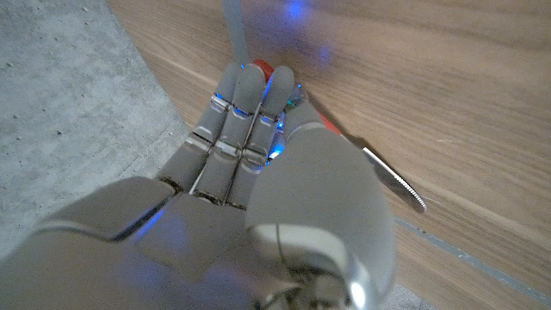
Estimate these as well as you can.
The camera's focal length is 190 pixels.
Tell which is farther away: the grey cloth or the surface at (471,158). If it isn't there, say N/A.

N/A

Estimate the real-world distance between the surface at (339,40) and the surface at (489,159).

around 0.118 m

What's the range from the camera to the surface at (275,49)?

around 0.153 m

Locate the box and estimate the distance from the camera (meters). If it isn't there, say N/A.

N/A

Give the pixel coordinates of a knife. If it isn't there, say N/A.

(392,182)

